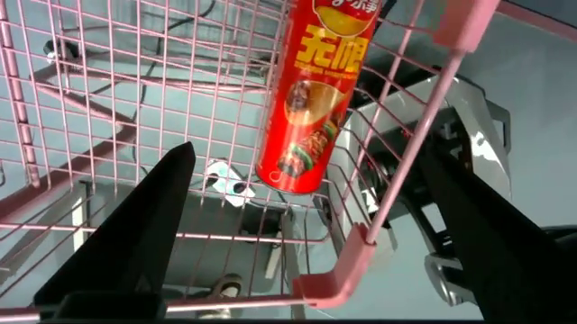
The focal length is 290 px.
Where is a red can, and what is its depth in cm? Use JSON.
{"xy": [310, 99], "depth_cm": 22.6}
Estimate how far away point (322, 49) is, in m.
0.21
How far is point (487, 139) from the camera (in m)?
0.83
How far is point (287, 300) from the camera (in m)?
0.25
